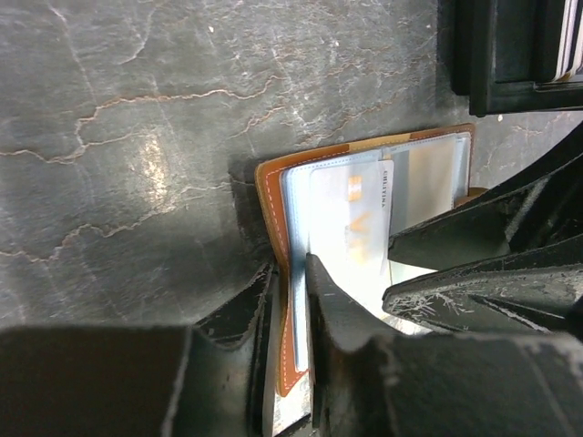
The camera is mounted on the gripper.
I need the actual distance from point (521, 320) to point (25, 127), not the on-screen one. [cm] 17.5 centimeters.
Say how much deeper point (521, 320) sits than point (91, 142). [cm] 3.3 centimeters.
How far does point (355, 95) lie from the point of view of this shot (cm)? 16.4 centimeters.
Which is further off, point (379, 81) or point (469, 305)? Point (379, 81).
